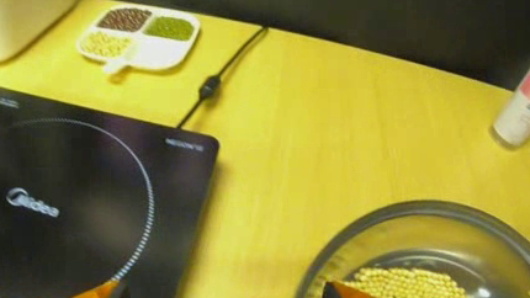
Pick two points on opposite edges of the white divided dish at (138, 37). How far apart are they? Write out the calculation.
True size ≈ 17.3 cm
Edge pixels: (76, 42), (198, 33)
Size in the image = sqrt((198 - 76)^2 + (42 - 33)^2) = 122 px
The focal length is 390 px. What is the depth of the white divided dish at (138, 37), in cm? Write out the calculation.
Depth = focal length * true size / size in the image = 390 * 17.3 / 122 = 55.3 cm
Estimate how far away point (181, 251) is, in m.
0.274
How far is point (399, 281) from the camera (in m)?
0.295
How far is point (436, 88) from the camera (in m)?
0.547
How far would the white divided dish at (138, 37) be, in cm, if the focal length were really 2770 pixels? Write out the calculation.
Depth = focal length * true size / size in the image = 2770 * 17.3 / 122 = 392.8 cm
